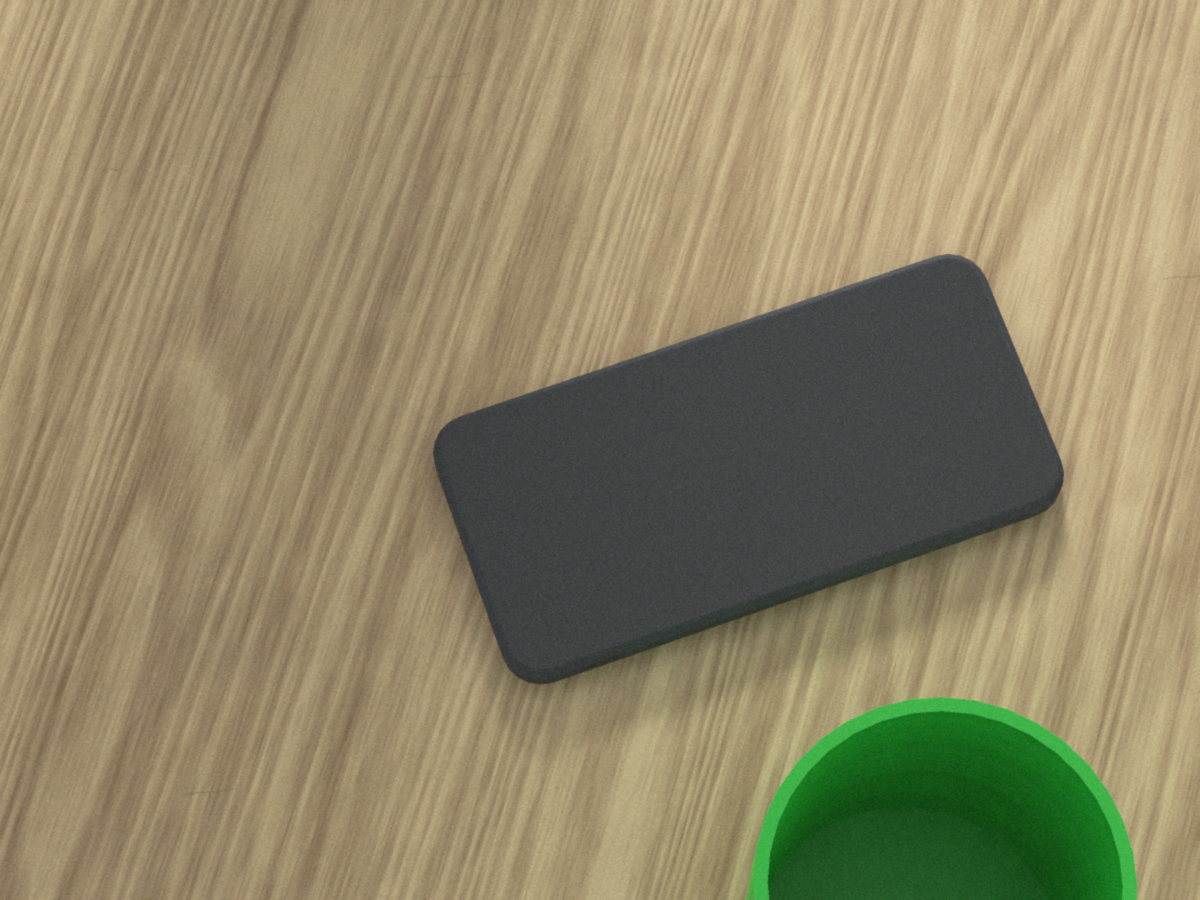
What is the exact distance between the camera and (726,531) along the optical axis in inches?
34.07

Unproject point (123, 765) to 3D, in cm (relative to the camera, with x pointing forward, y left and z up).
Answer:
(85.7, 11.4, -7.5)

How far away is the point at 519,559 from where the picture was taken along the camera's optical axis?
2.833ft

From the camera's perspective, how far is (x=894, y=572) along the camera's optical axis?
87.1 cm

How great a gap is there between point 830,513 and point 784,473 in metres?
0.015

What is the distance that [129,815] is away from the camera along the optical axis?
85.4 centimetres

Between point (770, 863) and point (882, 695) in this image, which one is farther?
point (882, 695)

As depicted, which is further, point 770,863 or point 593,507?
point 593,507

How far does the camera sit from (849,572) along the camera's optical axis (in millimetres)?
863

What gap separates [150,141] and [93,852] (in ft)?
0.594

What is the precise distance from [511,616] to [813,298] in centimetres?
10.9

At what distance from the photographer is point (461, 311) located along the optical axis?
2.923 feet

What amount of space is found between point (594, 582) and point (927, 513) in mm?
82

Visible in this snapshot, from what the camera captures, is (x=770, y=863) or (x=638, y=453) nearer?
(x=770, y=863)

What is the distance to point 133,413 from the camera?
34.78 inches

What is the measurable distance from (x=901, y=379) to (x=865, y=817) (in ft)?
0.354

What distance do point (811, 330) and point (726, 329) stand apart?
21 millimetres

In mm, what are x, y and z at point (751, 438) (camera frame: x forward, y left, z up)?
(872, -37, 3)

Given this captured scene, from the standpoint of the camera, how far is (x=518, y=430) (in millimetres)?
873

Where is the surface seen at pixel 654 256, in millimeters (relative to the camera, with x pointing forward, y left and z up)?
(895, -14, 48)

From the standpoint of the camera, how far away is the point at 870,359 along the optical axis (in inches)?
34.57
